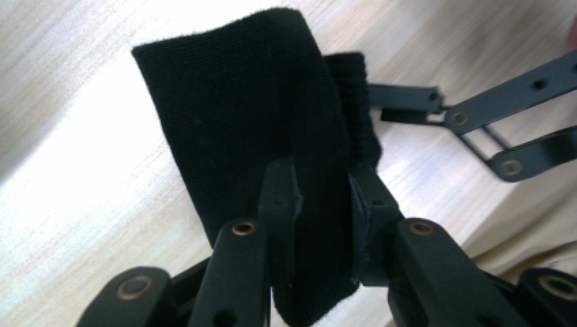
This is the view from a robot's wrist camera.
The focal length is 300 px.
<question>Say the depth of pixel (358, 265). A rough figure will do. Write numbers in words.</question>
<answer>Eight centimetres</answer>
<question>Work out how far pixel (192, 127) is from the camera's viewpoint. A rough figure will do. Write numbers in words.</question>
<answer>Eight centimetres</answer>
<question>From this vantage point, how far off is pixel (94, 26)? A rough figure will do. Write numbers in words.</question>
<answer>Eleven centimetres</answer>
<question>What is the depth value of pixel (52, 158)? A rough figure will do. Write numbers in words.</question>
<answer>Twelve centimetres</answer>
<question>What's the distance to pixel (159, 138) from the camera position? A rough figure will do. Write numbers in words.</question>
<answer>Twelve centimetres</answer>
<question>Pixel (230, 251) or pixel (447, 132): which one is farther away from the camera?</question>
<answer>Pixel (447, 132)</answer>
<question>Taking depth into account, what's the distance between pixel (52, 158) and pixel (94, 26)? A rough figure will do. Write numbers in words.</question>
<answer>Five centimetres</answer>
